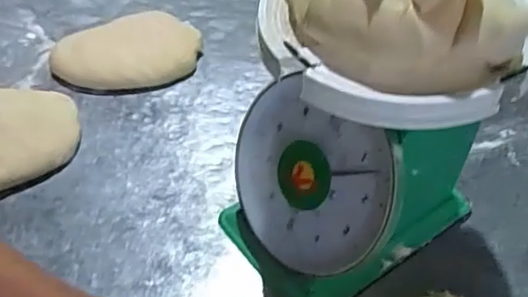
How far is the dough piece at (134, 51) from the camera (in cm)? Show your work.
Endpoints: (48, 63), (202, 42)
Real span ≈ 21.9 cm
Span in pixels = sqrt((202 - 48)^2 + (63 - 42)^2) = 155 px
Focal length ≈ 540 px
Distance from the camera = focal length * real span / span in pixels = 540 * 21.9 / 155 = 76.3 cm
